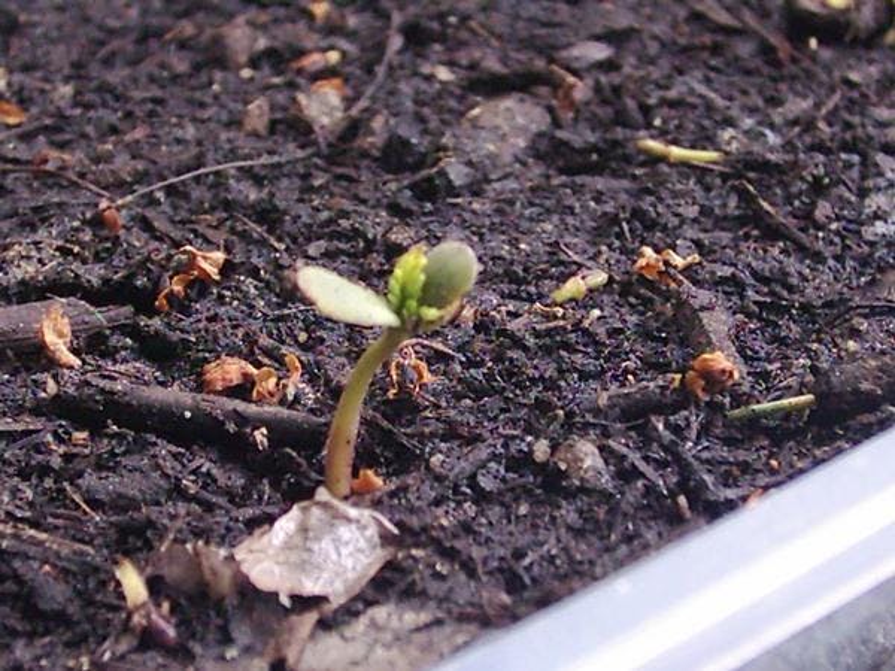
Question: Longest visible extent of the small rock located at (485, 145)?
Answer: 2.4 centimetres

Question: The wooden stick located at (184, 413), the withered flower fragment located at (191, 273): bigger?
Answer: the wooden stick

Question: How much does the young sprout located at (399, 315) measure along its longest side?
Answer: 3.3 centimetres

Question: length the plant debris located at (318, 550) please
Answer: 2.0 centimetres

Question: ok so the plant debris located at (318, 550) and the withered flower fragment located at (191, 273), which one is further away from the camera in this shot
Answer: the withered flower fragment

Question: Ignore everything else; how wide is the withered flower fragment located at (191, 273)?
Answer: 0.6 centimetres

